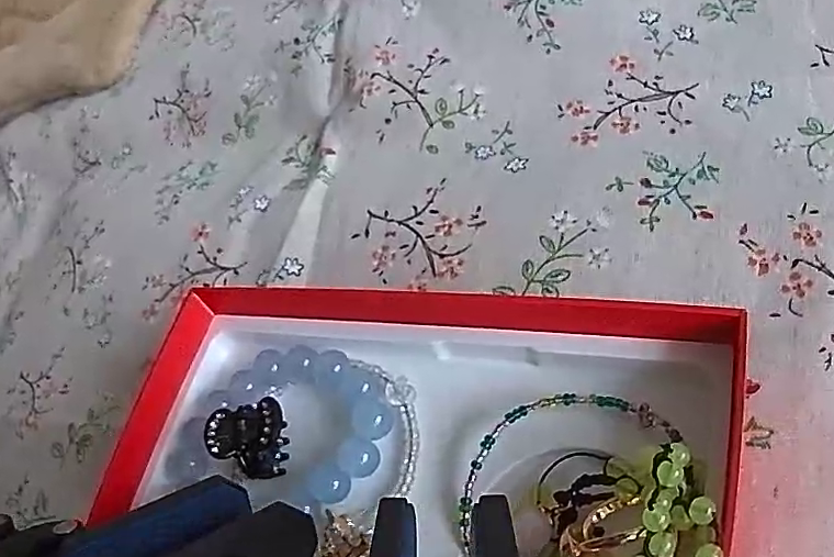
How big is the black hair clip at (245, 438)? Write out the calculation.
Real span ≈ 2.2 cm
Edge pixels: (238, 408), (256, 479)
Apparent span = √((256 − 238)² + (479 − 408)²) = 73 px
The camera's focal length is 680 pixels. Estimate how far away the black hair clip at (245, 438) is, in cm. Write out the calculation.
Depth = focal length × real span ÷ apparent span = 680 × 2.2 ÷ 73 = 20.5 cm
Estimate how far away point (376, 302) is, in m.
0.20
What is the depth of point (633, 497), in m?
0.15
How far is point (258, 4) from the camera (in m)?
0.39
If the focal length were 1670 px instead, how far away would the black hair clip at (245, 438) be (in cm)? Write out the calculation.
Depth = focal length × real span ÷ apparent span = 1670 × 2.2 ÷ 73 = 50.3 cm
